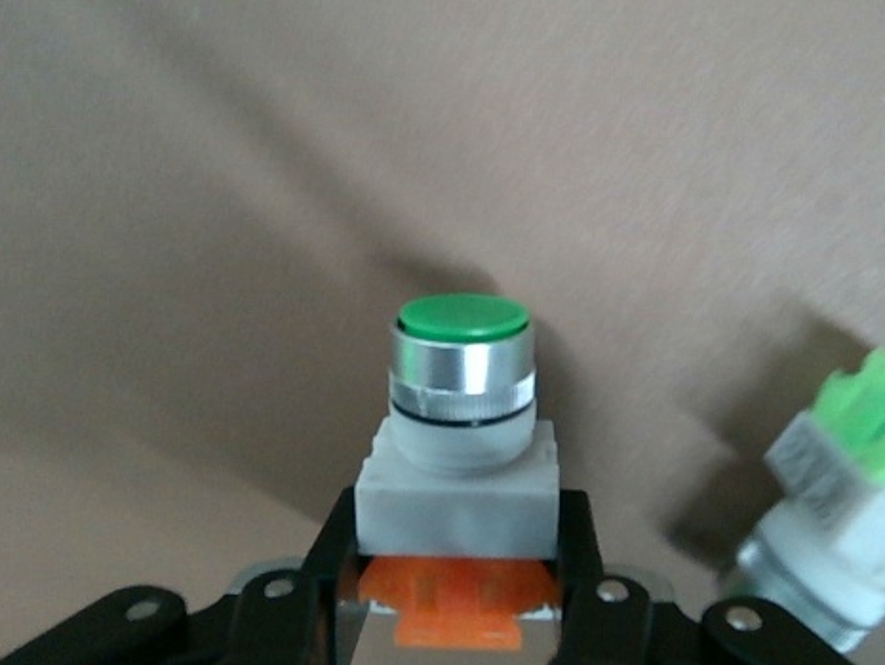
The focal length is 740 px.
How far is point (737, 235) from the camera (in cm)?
15.3
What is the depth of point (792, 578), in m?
0.141
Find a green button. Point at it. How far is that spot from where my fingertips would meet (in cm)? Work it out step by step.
Where the fingertips would meet: at (464, 561), depth ≈ 16.4 cm
Green button: at (448, 317), depth ≈ 13.2 cm
Ahead = object depth - fingertip depth = 13.2 - 16.4 = -3.2 cm
Right of the fingertips ≈ -0.1 cm
Down from the fingertips ≈ -5.6 cm
Distance = √(ahead² + right² + down²) = √((-3.2)² + (-0.1)² + (-5.6)²) = 6.5 cm
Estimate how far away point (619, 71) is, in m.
0.145
